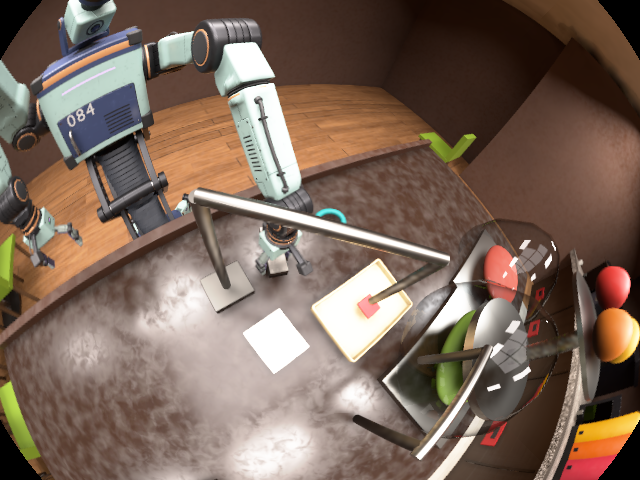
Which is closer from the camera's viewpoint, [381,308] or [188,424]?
[188,424]

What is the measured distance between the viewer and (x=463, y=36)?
2.067 m

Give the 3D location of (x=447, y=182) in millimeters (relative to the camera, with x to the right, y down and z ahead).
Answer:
(717, -323, 1073)

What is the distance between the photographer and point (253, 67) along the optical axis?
234mm

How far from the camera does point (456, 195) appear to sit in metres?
1.040

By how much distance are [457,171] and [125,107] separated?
12.720ft

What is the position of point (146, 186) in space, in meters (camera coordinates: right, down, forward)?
(-0.526, -0.162, 0.513)

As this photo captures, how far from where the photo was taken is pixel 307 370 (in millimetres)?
470

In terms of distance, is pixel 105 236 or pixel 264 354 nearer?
pixel 264 354

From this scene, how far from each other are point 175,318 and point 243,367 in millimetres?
203

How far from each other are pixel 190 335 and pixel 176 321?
0.050m

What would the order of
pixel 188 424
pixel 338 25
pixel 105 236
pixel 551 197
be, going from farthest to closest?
pixel 338 25 > pixel 551 197 > pixel 105 236 > pixel 188 424

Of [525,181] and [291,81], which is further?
[291,81]

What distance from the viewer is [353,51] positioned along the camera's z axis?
9.088 ft

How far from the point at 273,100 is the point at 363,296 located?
0.525m

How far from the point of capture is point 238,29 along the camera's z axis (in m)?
0.203

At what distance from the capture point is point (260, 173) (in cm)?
32.3

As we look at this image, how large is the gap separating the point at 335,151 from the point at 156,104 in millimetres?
2280

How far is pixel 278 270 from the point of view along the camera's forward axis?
0.541 metres

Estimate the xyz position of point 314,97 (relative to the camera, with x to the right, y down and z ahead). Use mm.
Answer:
(-81, -2098, 2792)

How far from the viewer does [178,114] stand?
1.925m

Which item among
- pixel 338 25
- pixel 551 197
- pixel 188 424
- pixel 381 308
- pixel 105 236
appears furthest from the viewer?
pixel 338 25

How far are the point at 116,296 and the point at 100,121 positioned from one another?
45.3cm
